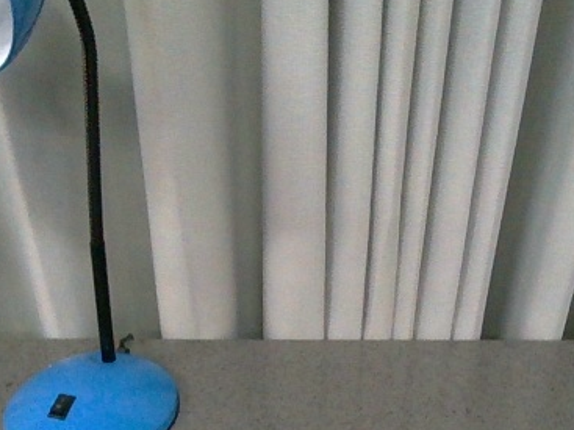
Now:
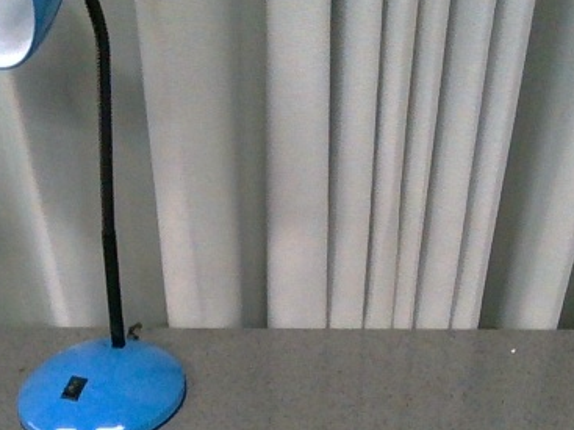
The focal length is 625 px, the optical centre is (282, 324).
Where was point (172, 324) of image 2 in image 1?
[165, 335]
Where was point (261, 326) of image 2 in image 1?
[257, 337]
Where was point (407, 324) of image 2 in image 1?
[407, 335]
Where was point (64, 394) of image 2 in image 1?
[52, 413]
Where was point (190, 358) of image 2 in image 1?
[183, 372]
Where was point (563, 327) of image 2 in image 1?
[568, 338]
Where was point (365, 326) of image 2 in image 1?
[364, 337]
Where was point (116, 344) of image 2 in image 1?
[106, 359]
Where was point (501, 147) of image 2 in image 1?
[505, 154]
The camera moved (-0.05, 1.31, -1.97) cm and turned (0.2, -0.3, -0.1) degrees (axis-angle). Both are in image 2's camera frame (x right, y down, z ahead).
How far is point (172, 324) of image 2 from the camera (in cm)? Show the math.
In image 1: (165, 335)
Lens distortion: small
Corrected for the turn = (165, 335) rotated by (-0.2, 0.3, 0.1) degrees = (168, 337)
Parallax in y = 337 - 324 = 13 px
Pixels from centre = 337 - 324 = 13 px
Depth = (focal length * move down - pixels from centre * move ahead) / parallax = (625 * 1.31 - 13 * (-1.97)) / 13 = (818.75 - (-25.61)) / 13 = 844.36 / 13 = 65.0 cm
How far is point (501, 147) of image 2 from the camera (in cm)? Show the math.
In image 1: (505, 154)
Lens distortion: small
Corrected for the turn = (505, 154) rotated by (-0.2, 0.3, 0.1) degrees = (509, 156)
Parallax in y = 156 - 147 = 9 px, too small to triangulate
Depth: about 52.3 cm
